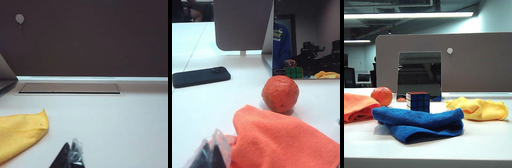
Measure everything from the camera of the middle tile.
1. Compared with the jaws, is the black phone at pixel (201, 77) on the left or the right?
left
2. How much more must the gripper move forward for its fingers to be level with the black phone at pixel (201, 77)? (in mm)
~399 millimeters
